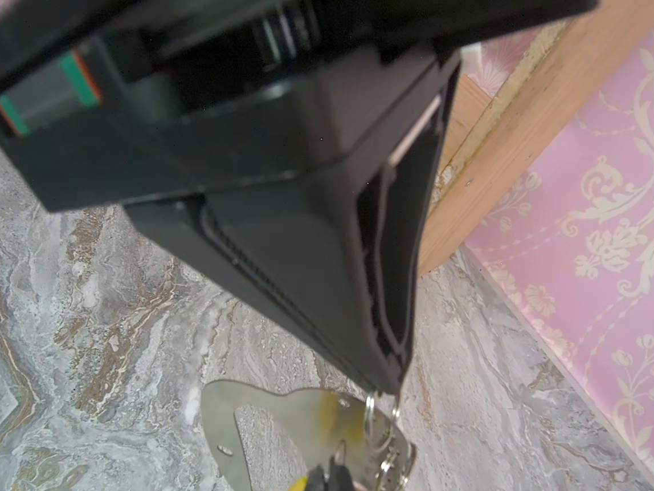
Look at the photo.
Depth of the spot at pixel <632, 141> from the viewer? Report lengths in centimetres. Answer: 46.9 cm
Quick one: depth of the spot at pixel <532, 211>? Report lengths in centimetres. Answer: 58.0 cm
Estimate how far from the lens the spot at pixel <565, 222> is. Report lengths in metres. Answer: 0.546 m
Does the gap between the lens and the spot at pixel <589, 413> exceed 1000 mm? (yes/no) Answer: no
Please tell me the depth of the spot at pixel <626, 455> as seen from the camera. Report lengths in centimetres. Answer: 50.1 cm
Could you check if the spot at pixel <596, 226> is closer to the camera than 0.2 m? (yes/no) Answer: no
